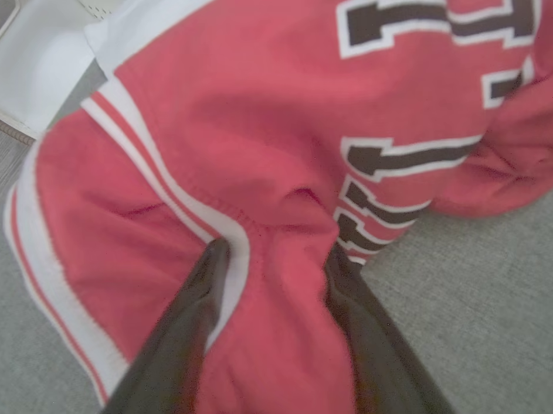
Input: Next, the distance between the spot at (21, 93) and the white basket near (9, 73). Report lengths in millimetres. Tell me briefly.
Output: Roughly 33 millimetres.
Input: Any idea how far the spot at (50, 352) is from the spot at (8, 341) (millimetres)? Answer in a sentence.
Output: That's roughly 26 millimetres.
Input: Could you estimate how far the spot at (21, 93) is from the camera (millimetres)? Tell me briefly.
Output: About 413 millimetres from the camera.
